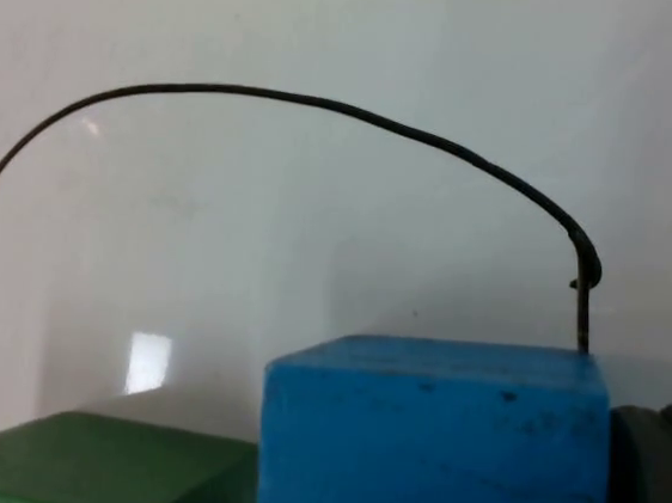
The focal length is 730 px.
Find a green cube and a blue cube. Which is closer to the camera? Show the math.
Green cube: pixel (74, 470), depth ~ 13.6 cm
Blue cube: pixel (391, 433), depth ~ 9.7 cm
Compare the depths: 9.7 < 13.6
Closer: blue cube
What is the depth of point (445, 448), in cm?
9.6
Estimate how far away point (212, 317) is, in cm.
16.4
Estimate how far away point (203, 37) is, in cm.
16.7
